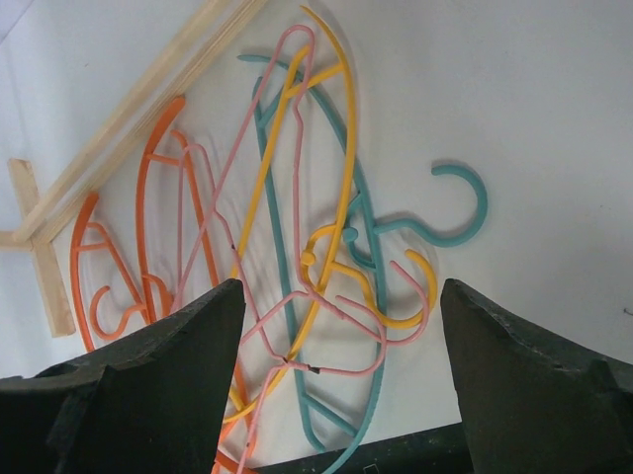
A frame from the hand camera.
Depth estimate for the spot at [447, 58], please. approx. 30.3 centimetres
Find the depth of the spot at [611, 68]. approx. 24.6 centimetres
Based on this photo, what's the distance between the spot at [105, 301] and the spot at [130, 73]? approx. 27.2 centimetres
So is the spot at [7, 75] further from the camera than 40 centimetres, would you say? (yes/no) yes
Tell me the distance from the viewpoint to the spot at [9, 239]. approx. 57.6 centimetres
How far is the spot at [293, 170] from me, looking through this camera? approx. 37.6 centimetres
